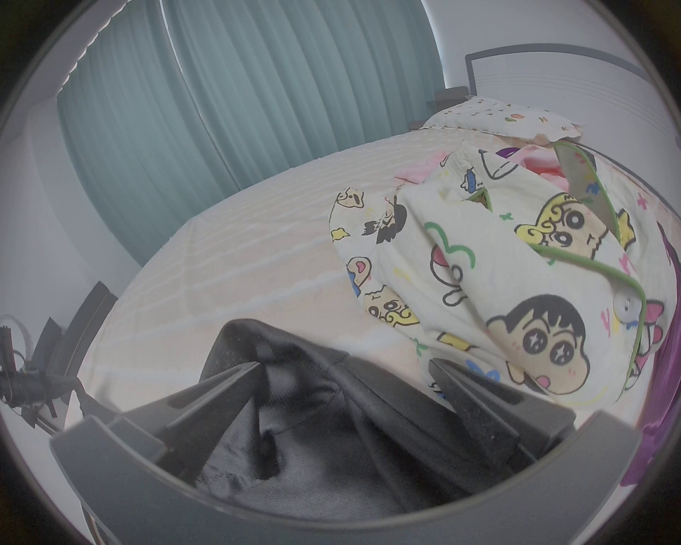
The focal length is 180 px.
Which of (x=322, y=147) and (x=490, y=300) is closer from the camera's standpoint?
(x=490, y=300)

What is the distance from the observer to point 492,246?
6.3 cm

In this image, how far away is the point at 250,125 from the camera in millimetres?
948

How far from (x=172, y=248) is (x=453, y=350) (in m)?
0.897

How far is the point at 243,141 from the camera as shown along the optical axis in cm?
100.8

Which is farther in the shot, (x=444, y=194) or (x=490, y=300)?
(x=444, y=194)

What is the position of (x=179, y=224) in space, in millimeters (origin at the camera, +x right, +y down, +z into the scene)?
(-1453, -440, 1305)

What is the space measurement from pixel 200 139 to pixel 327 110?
2.999 feet

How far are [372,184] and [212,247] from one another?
0.372 m

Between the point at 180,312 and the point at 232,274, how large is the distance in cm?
10.8

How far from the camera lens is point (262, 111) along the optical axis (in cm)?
90.0

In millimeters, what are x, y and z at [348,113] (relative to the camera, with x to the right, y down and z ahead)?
(59, -1066, 990)

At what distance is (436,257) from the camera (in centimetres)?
8.9

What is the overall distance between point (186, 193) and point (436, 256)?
1.788m

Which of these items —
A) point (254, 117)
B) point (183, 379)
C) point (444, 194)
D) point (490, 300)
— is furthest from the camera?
point (254, 117)

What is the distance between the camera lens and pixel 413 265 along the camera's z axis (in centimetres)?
10.1

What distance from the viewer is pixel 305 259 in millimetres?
216

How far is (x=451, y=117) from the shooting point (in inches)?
23.81

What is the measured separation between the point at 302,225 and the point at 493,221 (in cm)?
26.4

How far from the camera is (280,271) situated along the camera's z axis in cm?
21.6

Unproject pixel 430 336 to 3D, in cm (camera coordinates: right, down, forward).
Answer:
(4.8, 3.3, 8.8)

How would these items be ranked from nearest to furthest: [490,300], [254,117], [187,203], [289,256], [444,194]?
1. [490,300]
2. [444,194]
3. [289,256]
4. [254,117]
5. [187,203]

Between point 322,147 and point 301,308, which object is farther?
point 322,147
